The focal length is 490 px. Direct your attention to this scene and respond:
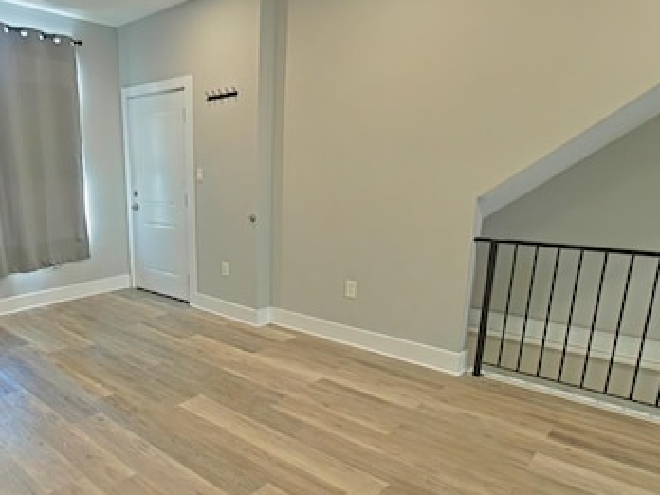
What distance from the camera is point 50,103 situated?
4.19 meters

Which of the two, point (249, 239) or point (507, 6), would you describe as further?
point (249, 239)

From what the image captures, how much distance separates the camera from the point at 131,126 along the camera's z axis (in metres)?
4.88

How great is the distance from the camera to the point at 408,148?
3577 mm

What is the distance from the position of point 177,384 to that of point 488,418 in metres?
1.82

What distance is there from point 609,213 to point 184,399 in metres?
3.50

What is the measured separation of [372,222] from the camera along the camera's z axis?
378cm

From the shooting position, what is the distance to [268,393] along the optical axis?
2960mm

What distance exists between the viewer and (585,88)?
3048 millimetres

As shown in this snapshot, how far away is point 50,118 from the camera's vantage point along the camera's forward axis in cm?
419

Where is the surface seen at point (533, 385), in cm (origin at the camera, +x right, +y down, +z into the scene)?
(122, 90, 343)

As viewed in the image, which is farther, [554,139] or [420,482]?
[554,139]

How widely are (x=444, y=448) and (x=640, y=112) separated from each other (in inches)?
82.6

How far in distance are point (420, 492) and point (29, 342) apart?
9.87 ft

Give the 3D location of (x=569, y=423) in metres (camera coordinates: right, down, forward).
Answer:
(1.23, 0.97, 2.94)

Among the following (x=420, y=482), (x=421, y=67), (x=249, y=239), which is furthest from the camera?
(x=249, y=239)

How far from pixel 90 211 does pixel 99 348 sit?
1.87 metres

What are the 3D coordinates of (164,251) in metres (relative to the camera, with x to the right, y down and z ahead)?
(-1.74, 0.04, 4.86)

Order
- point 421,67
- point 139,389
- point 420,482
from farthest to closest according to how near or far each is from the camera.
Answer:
point 421,67 > point 139,389 > point 420,482

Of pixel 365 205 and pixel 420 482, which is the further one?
pixel 365 205

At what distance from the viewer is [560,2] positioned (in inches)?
121

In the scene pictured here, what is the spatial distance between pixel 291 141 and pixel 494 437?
2.56 meters

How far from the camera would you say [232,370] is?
3.24 m
